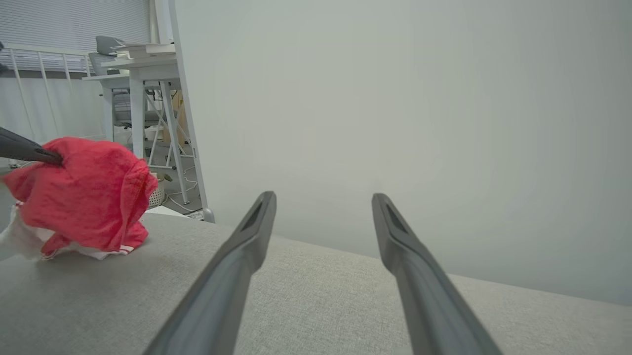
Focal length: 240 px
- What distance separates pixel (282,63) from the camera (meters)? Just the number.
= 0.566
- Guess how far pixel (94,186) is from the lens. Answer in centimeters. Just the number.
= 26.1
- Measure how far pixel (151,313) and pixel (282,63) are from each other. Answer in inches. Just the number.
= 20.8
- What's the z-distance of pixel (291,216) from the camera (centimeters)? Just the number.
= 69.3
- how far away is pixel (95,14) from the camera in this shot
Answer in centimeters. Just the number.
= 237.8
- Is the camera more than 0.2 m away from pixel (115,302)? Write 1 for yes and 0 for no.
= 1
